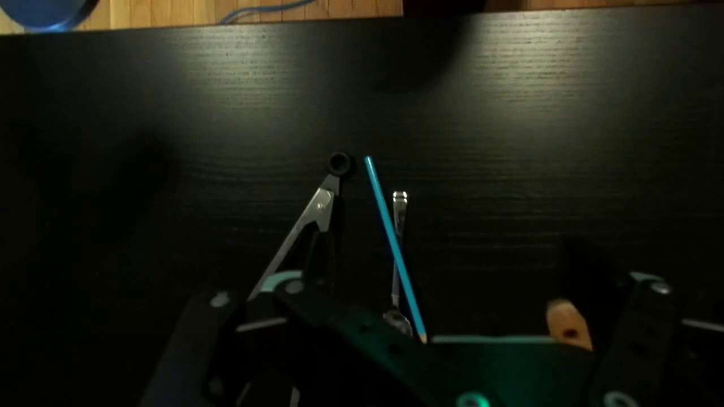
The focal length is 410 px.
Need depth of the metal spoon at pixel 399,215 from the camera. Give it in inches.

Approximately 14.5 inches.

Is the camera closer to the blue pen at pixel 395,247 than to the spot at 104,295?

Yes.

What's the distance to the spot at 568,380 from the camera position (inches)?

It's roughly 3.3 inches from the lens.

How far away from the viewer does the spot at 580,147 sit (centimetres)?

Its depth is about 35.3 centimetres.

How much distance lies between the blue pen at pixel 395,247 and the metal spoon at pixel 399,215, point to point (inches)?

They're about 1.2 inches apart.

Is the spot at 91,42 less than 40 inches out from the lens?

Yes.

